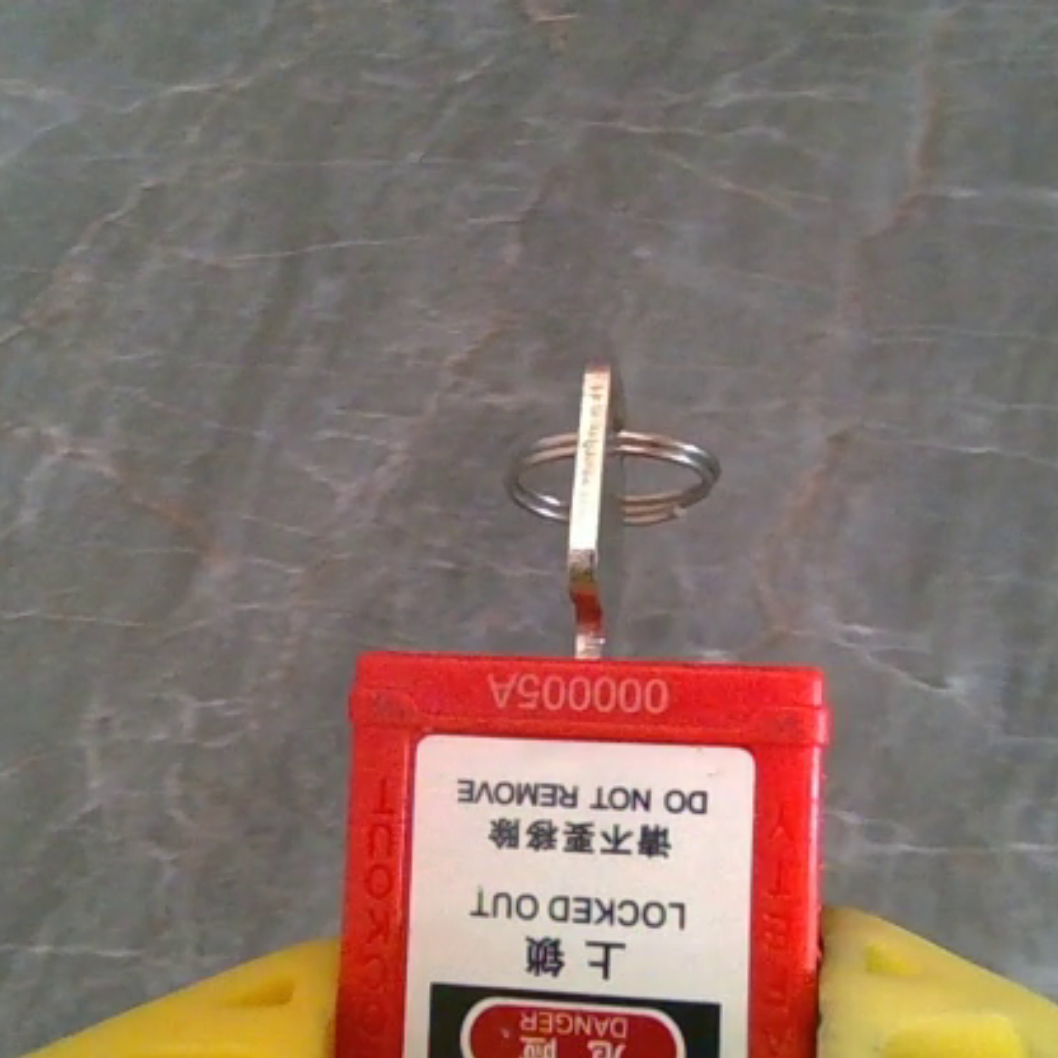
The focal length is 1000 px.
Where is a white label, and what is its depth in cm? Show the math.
Position in the image: (583, 871)
Edge pixels: (410, 931), (748, 945)
Span in pixels = √((748 − 410)² + (945 − 931)²) = 338 px
Real span ≈ 2.6 cm
Depth = focal length × real span ÷ span in pixels = 1000 × 2.6 ÷ 338 = 7.7 cm
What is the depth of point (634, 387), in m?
0.15
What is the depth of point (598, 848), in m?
0.08
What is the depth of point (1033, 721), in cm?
12.4
